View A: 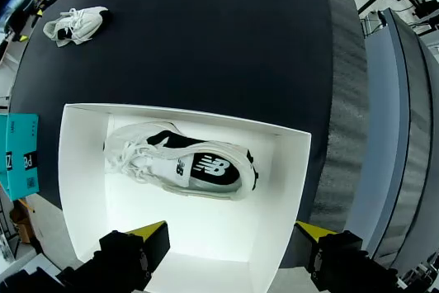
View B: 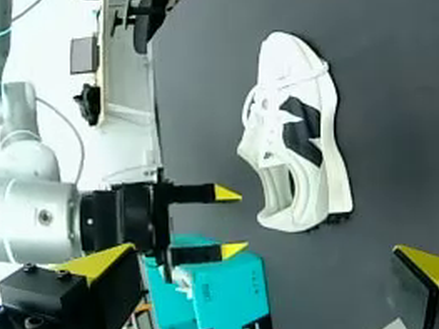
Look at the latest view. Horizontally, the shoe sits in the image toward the right.
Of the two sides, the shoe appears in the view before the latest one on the left.
